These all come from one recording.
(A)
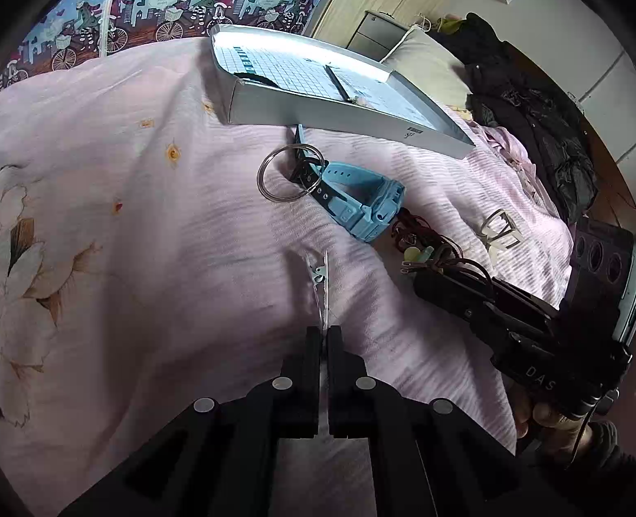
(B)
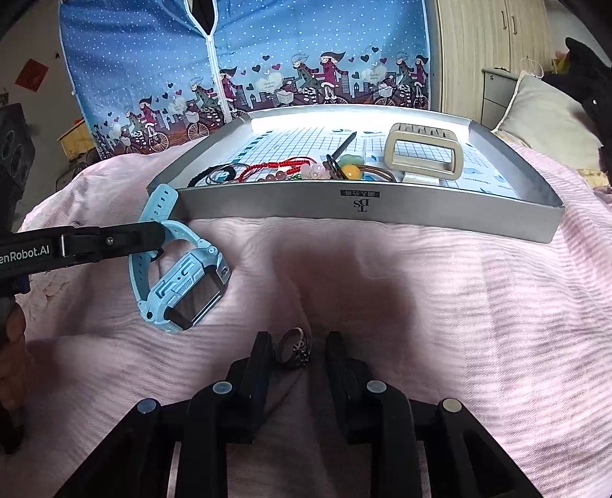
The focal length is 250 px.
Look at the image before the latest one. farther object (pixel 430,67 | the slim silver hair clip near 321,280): Pixel 430,67
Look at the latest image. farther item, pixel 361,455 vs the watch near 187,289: The watch near 187,289
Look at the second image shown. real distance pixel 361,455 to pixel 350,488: 0.6 in
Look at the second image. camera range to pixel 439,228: 6.0 in
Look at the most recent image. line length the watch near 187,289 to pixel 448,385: 5.2 in
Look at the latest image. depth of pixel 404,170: 7.2 in
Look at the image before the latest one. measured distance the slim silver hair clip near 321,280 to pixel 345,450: 3.4 in
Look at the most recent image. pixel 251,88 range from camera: 29.8 in
